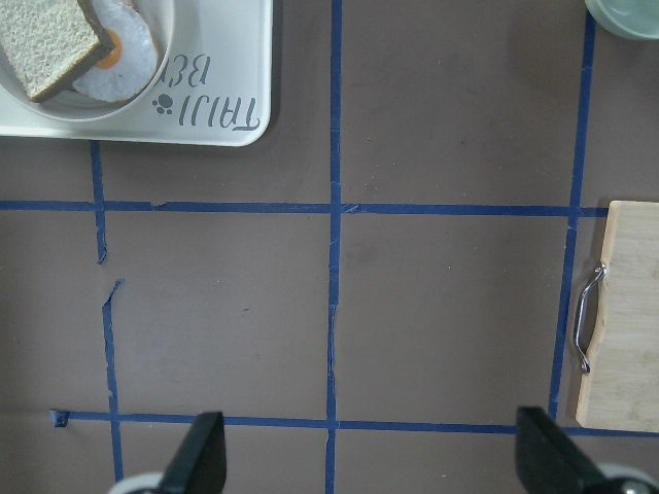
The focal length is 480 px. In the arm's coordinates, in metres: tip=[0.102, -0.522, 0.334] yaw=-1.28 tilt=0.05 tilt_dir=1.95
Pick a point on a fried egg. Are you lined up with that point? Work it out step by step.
Fried egg: pixel (122, 74)
Going straight down, the gripper lands at: (358, 264)
Offset right in the image ≈ -0.224 m
Offset up in the image ≈ 0.192 m
Image right, in the arm's axes = (cos(yaw), sin(yaw)) = (cos(-1.28), sin(-1.28)) = (0.287, -0.958)
Image up, in the arm's axes = (-sin(yaw), cos(yaw)) = (0.958, 0.287)
Move = offset right · image right + offset up · image up = -0.224 · (0.287, -0.958) + 0.192 · (0.958, 0.287) = (0.120, 0.270) m
Target = tip + move = (0.102, -0.522) + (0.120, 0.270) = (0.222, -0.252) m
Distance to move = √(0.120² + 0.270²) = 0.295 m
Lined up (within 0.02 m)? 0.295 ≥ 0.02, so no
